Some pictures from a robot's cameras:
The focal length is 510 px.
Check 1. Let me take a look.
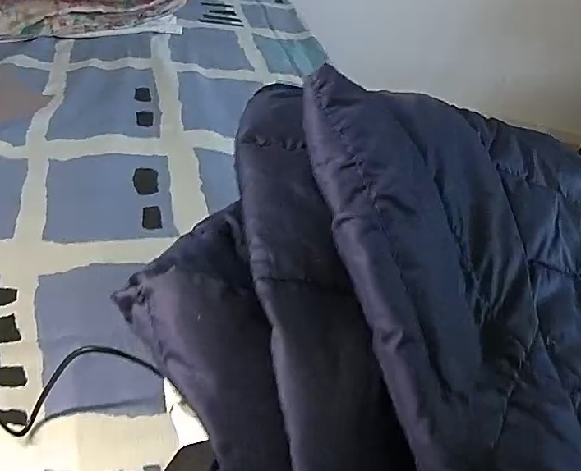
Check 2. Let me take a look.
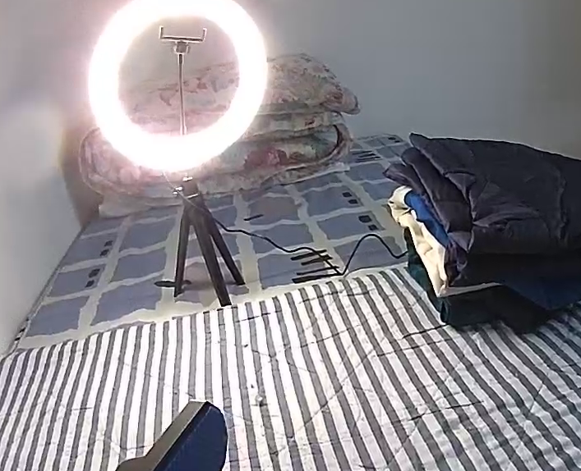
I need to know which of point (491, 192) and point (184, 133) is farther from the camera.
Point (184, 133)
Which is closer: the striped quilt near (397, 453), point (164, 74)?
The striped quilt near (397, 453)
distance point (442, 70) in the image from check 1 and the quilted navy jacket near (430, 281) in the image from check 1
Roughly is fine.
139 centimeters
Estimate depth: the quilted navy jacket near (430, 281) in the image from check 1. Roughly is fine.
12 centimeters
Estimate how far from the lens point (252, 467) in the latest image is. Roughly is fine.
47 centimeters
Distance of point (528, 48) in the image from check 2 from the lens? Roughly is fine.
170 centimeters
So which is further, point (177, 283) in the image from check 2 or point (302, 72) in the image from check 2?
Point (302, 72) in the image from check 2
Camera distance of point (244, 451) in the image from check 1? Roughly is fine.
10 centimeters
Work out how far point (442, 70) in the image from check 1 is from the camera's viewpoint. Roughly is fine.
137 centimeters
